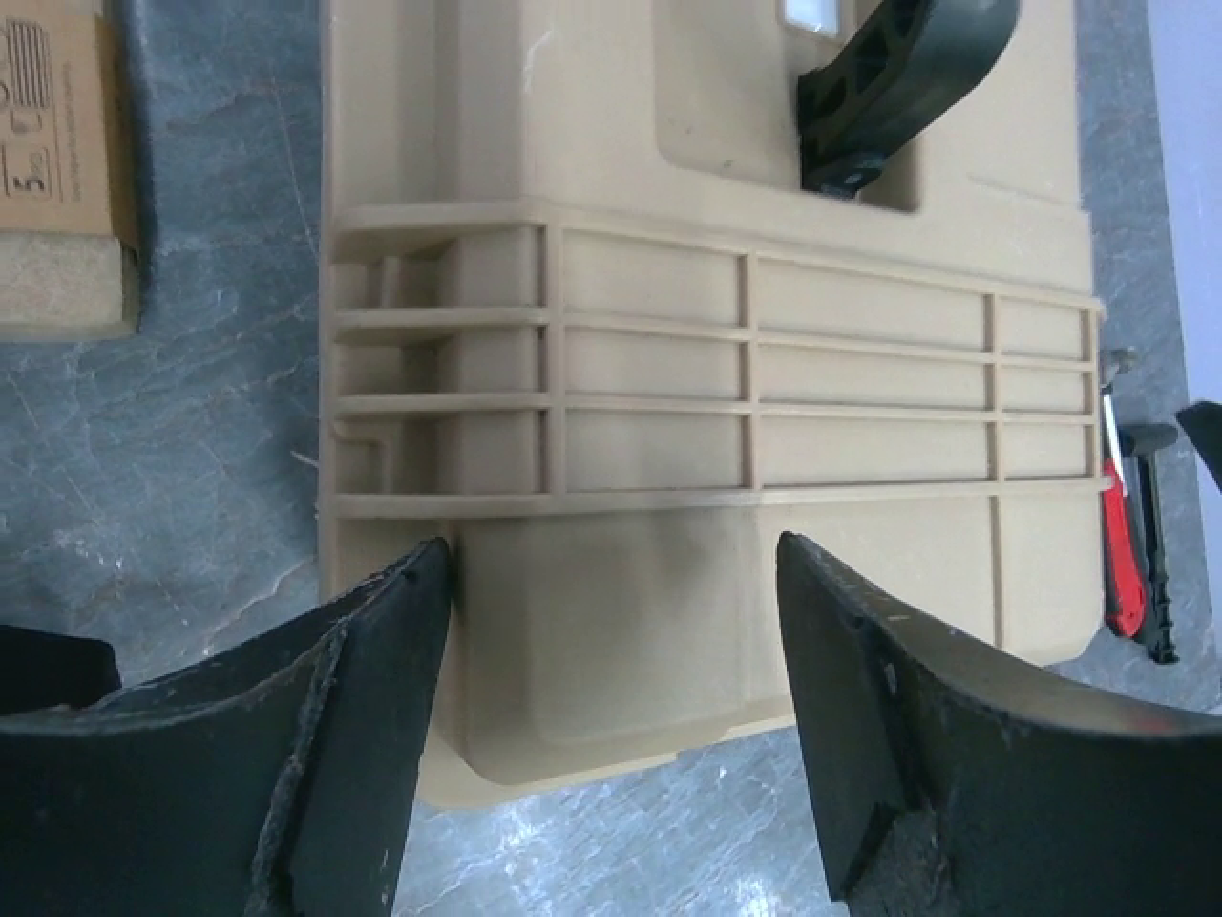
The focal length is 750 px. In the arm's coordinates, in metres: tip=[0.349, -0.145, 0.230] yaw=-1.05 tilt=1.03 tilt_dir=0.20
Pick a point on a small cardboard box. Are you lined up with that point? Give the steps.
Small cardboard box: at (69, 285)
Spot straight below the gripper: (612, 559)
Error right in the picture: about -0.118 m
Error up in the picture: about 0.085 m
Picture right, in the arm's axes = (cos(yaw), sin(yaw)) = (cos(-1.05), sin(-1.05)) = (0.498, -0.867)
Picture up, in the arm's axes = (-sin(yaw), cos(yaw)) = (0.867, 0.498)
Move = error right * picture right + error up * picture up = -0.118 * (0.498, -0.867) + 0.085 * (0.867, 0.498) = (0.015, 0.145) m
New position = tip + move = (0.349, -0.145) + (0.015, 0.145) = (0.364, 0.000) m
Length of the move = sqrt(0.015^2 + 0.145^2) = 0.146 m
Lined up (within 0.02 m)? 0.146 >= 0.02, so no
